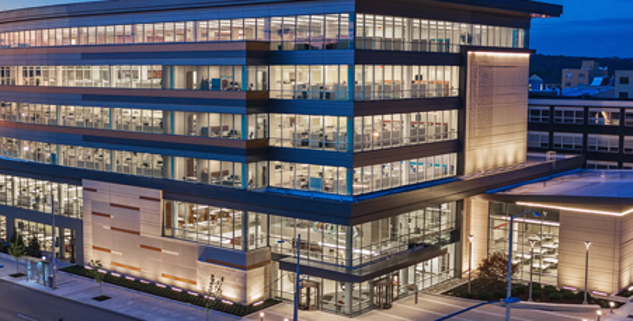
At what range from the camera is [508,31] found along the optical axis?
2870 inches

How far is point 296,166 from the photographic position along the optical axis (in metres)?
58.7

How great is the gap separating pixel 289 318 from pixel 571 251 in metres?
23.4

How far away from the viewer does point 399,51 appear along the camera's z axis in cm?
5936

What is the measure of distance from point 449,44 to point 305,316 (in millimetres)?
25890

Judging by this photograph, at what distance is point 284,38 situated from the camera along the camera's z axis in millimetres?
58423

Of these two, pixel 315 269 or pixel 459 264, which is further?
pixel 459 264

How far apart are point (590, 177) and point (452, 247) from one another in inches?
757

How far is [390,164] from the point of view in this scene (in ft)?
197

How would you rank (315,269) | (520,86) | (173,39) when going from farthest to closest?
1. (520,86)
2. (173,39)
3. (315,269)

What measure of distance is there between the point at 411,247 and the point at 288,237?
30.6ft

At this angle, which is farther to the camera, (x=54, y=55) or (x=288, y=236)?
(x=54, y=55)

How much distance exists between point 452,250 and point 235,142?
20.5m

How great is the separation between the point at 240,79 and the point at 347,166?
1031 centimetres

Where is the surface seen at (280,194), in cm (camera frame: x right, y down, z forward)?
(-264, 242, 5656)

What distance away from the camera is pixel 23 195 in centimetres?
7358

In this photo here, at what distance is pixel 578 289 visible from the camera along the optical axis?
6163 cm

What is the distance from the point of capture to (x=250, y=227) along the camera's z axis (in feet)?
190

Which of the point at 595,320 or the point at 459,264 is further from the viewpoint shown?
the point at 459,264

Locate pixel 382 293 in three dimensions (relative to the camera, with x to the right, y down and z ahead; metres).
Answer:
(4.64, 9.44, 56.17)

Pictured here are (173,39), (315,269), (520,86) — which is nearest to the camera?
(315,269)

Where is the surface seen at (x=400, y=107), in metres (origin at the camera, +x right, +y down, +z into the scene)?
(6.27, -4.00, 59.52)

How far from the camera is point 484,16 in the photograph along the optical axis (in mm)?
68665
